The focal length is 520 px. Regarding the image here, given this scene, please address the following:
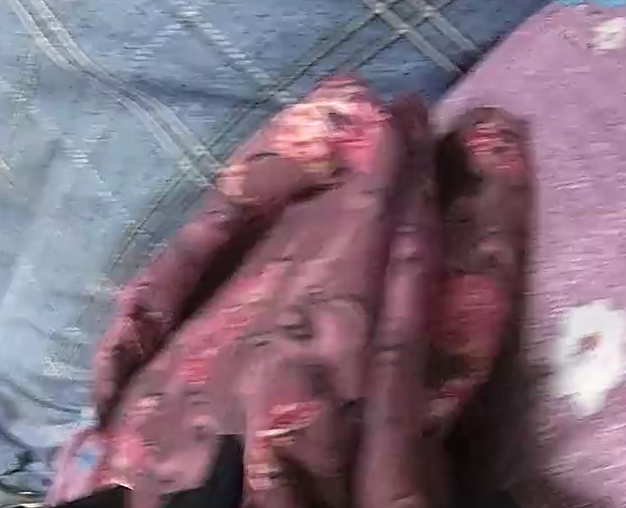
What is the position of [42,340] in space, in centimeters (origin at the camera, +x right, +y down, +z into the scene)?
(-27.1, 8.0, 45.8)

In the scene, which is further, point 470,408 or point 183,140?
point 183,140

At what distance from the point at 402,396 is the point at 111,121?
27.7 cm

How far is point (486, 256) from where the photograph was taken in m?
0.129

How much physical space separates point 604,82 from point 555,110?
0.021m

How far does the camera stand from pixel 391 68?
0.232 metres

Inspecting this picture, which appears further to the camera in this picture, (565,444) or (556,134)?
(556,134)

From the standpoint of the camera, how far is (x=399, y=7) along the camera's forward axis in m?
0.214

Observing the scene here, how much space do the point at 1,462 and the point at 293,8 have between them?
713 millimetres

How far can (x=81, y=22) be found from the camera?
0.275 m

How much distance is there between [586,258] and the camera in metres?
0.114

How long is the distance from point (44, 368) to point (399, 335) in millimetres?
486

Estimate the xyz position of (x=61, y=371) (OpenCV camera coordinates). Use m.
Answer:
(-0.258, 0.114, 0.472)

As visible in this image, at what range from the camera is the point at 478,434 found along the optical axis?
4.45 inches

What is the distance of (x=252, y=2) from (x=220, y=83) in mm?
50

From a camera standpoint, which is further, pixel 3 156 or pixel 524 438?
pixel 3 156

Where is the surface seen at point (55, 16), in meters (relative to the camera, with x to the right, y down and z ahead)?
(-0.165, -0.158, 0.279)

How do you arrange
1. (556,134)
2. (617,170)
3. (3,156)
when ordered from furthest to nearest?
(3,156), (556,134), (617,170)

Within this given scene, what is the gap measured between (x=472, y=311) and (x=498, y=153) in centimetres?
6.1

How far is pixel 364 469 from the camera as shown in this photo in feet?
0.317

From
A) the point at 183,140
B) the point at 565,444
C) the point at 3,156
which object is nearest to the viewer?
the point at 565,444

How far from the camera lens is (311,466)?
98 millimetres

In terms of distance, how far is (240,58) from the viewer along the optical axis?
0.253 meters
